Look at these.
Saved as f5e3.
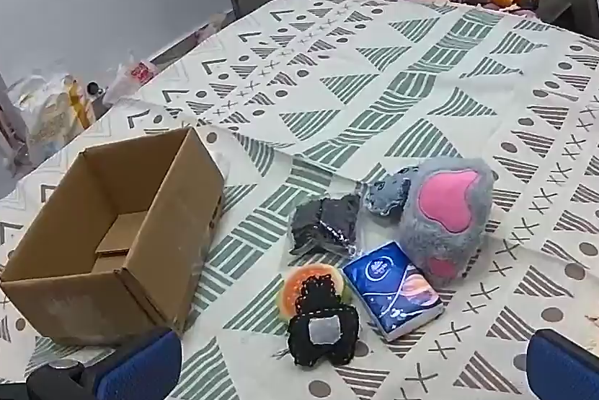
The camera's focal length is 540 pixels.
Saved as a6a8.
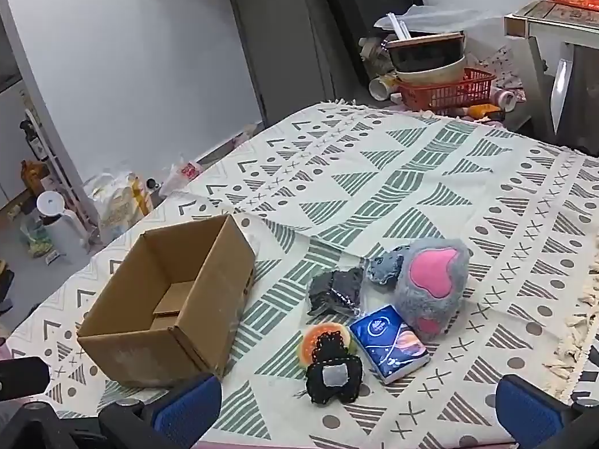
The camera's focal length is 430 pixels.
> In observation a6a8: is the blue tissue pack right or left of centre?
right
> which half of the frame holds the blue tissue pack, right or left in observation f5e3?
right
